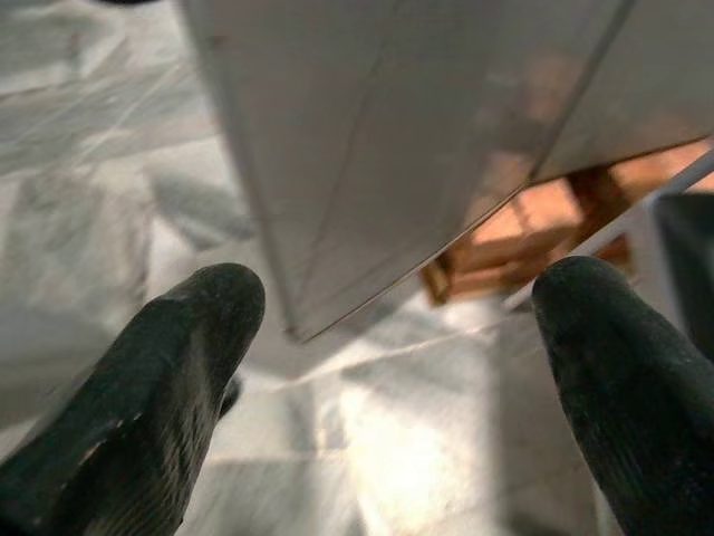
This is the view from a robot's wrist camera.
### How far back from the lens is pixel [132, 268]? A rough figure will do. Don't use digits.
ninety centimetres

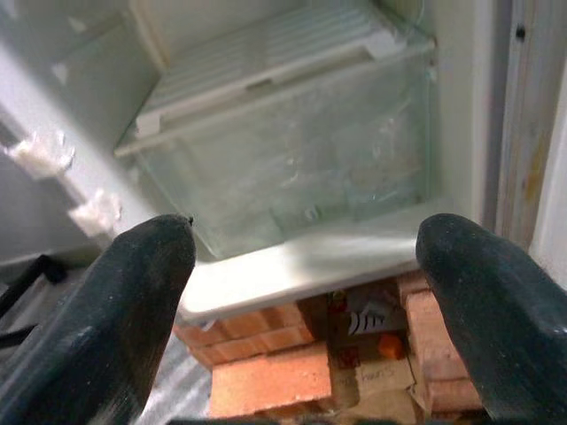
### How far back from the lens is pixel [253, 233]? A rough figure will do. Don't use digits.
fifty-three centimetres

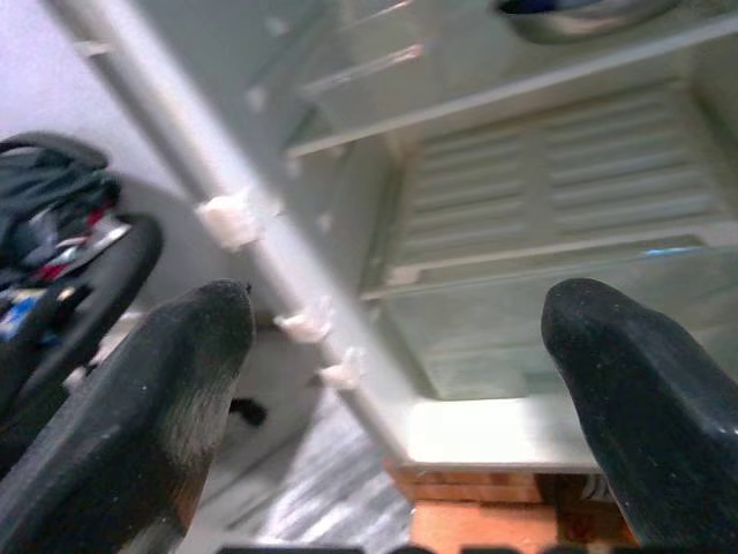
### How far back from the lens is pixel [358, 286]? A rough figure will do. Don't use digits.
fifty-one centimetres

